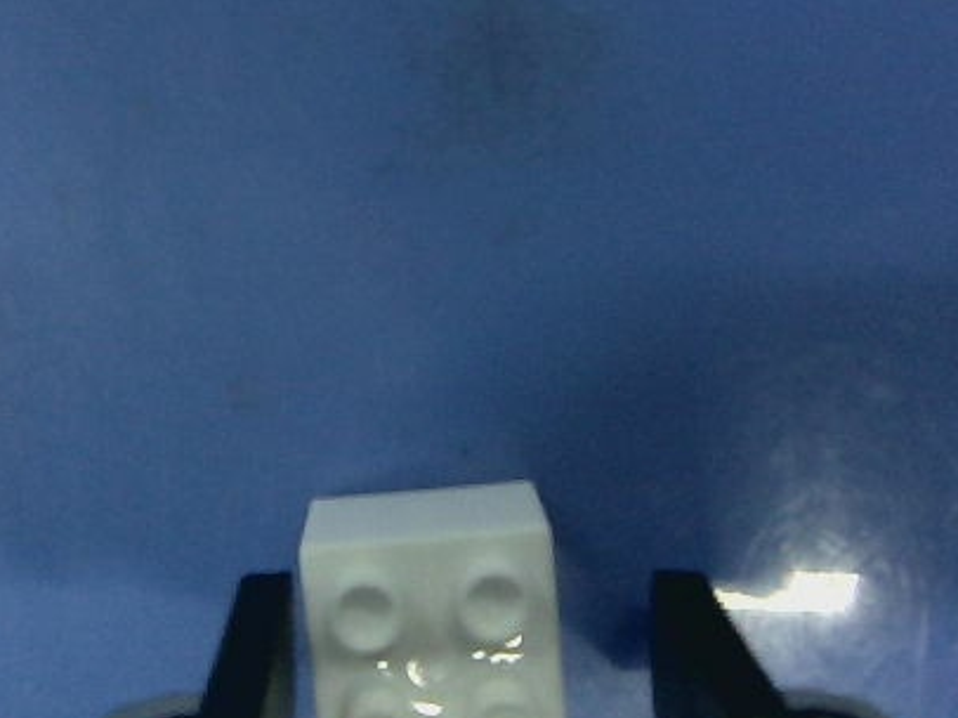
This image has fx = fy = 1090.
Distance of the block at column 430, row 603 from the lens? Reply in plain English. Relative to the camera, the block at column 430, row 603 sits at a depth of 14.0 cm.
How far should the hand move laterally to line up with the block at column 430, row 603? Reply in plain English. The left-right offset of the block at column 430, row 603 with respect to the end effector is 0.8 cm to the left.
